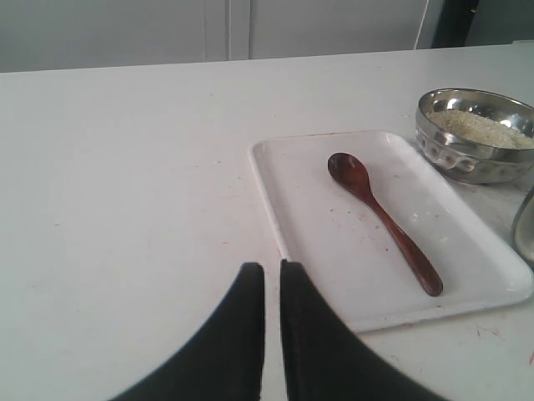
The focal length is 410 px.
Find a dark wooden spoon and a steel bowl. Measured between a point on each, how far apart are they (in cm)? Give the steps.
Dark wooden spoon: pixel (382, 218), depth: about 43.0 cm
Steel bowl: pixel (467, 158), depth: about 46.1 cm
Difference in the image plane: about 12.1 cm
Depth difference = 46.1 - 43.0 = 3.1 cm
Total distance = sqrt(difference in the image plane^2 + depth difference^2) = sqrt(12.1^2 + 3.1^2) = 12.5 cm
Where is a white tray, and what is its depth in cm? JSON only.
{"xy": [309, 216], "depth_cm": 43.2}
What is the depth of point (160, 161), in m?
0.496
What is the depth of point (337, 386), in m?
0.059
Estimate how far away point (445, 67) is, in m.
0.780
